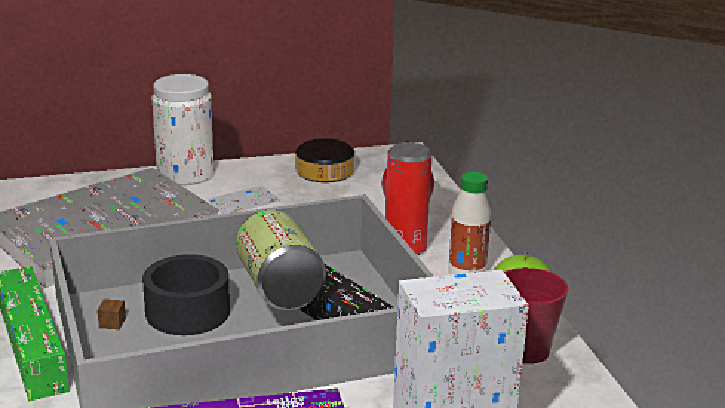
* **range to the bottle at x=470, y=226:** 4.1 ft
* **the can at x=409, y=192 depth:** 4.3 ft
* **depth of the card at x=243, y=199:** 4.8 ft
* **camera range to the spot at pixel x=138, y=137:** 5.7 ft
